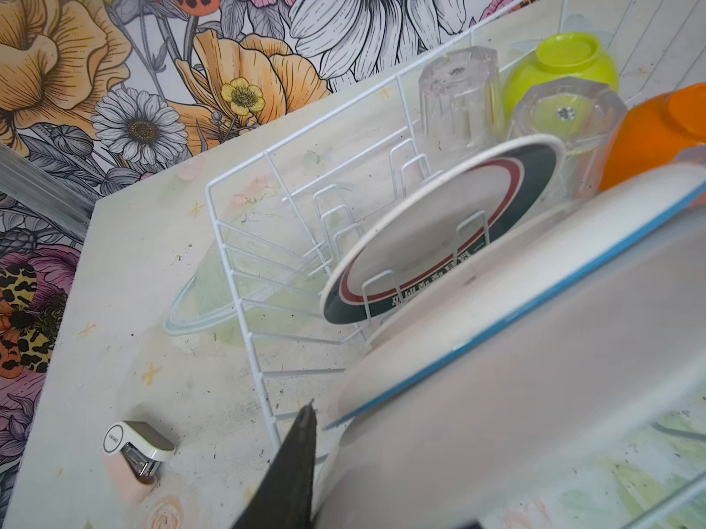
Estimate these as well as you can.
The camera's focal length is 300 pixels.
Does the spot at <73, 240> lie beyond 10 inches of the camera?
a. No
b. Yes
b.
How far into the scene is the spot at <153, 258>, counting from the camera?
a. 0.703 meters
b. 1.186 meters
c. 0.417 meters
c.
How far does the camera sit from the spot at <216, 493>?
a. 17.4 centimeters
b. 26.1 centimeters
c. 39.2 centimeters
b.
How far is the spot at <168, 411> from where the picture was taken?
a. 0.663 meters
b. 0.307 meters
b.
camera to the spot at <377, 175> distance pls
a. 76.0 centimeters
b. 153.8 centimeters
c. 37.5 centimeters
c.
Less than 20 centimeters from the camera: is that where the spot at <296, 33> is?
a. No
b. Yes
a.
